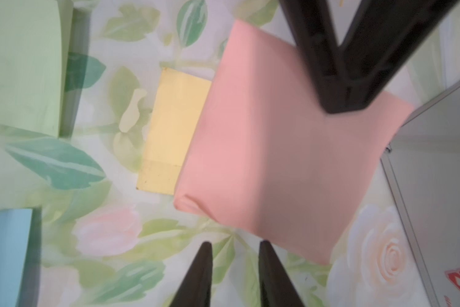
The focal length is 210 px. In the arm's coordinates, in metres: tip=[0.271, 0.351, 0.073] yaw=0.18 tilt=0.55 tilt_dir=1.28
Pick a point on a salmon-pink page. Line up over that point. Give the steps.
Salmon-pink page: at (281, 162)
Spot straight below the gripper: (214, 205)
Gap right in the image ≈ 0.016 m
Gap up in the image ≈ 0.038 m
Image right, in the arm's axes = (cos(yaw), sin(yaw)) = (cos(0.18), sin(0.18)) = (0.984, 0.179)
Image up, in the arm's axes = (-sin(yaw), cos(yaw)) = (-0.179, 0.984)
Move = gap right × image right + gap up × image up = 0.016 × (0.984, 0.179) + 0.038 × (-0.179, 0.984) = (0.009, 0.040) m
New position = tip + move = (0.271, 0.351) + (0.009, 0.040) = (0.280, 0.391) m
Distance to move = √(0.009² + 0.040²) = 0.041 m
Lined up before the move (within 0.02 m)? 0.041 ≥ 0.02, so no
